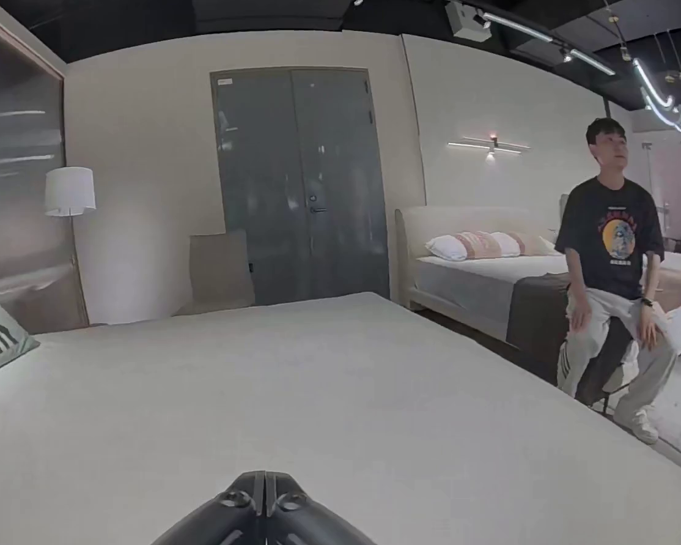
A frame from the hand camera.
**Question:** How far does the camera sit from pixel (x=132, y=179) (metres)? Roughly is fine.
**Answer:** In this image, the depth of pixel (x=132, y=179) is roughly 2.55 m.

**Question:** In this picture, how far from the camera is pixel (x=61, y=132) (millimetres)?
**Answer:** In camera coordinates, pixel (x=61, y=132) has a depth of 2255 mm.

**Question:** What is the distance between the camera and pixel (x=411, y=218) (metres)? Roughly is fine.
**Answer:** In this image, the depth of pixel (x=411, y=218) is roughly 3.07 m.

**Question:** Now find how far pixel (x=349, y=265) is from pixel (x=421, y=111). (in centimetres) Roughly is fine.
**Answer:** distance from pixel (x=421, y=111) to pixel (x=349, y=265) is roughly 169 cm

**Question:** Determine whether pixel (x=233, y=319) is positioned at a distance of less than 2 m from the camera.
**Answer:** Yes

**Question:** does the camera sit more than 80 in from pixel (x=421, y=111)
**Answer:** Yes

